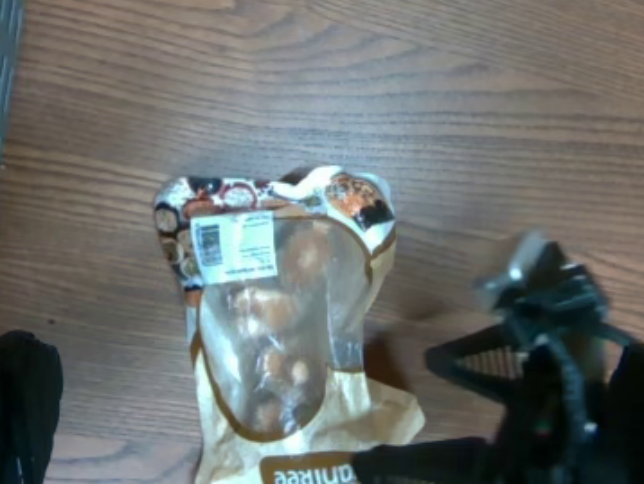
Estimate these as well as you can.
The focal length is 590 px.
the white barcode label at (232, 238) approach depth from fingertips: 8 inches
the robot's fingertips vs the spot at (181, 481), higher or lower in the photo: higher
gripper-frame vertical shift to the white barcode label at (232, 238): down 5 inches
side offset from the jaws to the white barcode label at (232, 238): left 2 inches
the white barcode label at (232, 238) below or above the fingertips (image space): above
